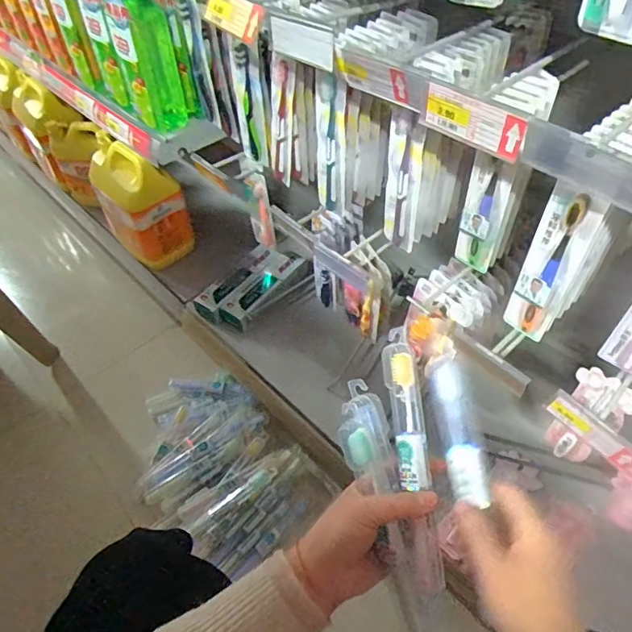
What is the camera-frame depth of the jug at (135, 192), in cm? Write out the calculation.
Edges: (101, 131), (161, 270)
True span across the view ~ 34.4 cm
Apparent span = sqrt((161 - 101)**2 + (270 - 131)**2) = 151 px
Focal length ~ 490 px
Distance = focal length * true span / apparent span = 490 * 34.4 / 151 = 111.6 cm
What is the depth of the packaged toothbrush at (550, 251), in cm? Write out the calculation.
Edges: (591, 196), (530, 339)
True span across the view ~ 15.9 cm
Apparent span = sqrt((591 - 530)**2 + (339 - 196)**2) = 155 px
Distance = focal length * true span / apparent span = 490 * 15.9 / 155 = 50.3 cm
